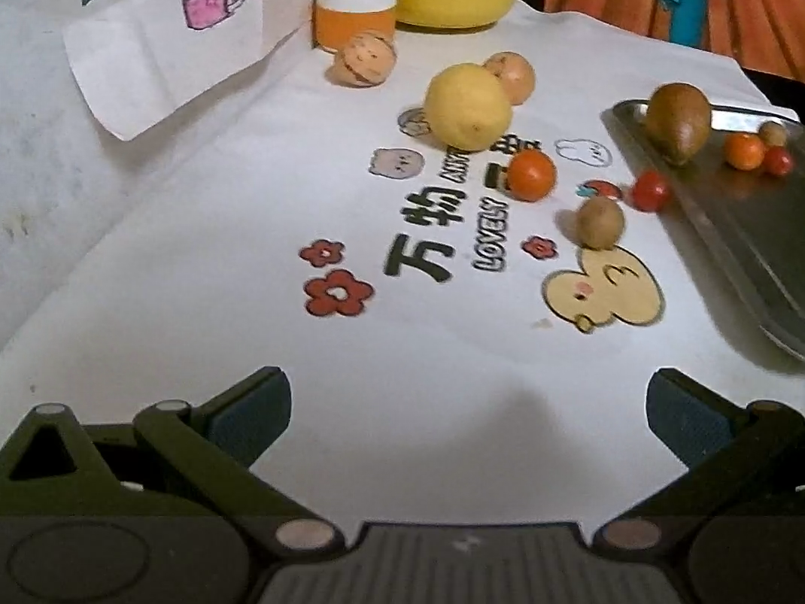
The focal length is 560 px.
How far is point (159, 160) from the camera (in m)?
0.293
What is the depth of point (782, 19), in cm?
89.8
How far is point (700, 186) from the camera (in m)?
0.358
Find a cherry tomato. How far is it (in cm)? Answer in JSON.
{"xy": [652, 191], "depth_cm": 32.0}
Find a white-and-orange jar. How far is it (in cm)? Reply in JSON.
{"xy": [357, 1], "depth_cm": 47.2}
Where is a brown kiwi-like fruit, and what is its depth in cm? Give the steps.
Position in the image: (599, 223)
Opposite edges: (596, 250), (601, 195)
Apparent span = √((601 − 596)² + (250 − 195)²) = 55 px
True span ≈ 2.9 cm
Distance = focal length × true span / apparent span = 560 × 2.9 / 55 = 29.5 cm
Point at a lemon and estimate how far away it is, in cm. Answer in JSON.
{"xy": [467, 107], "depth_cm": 33.5}
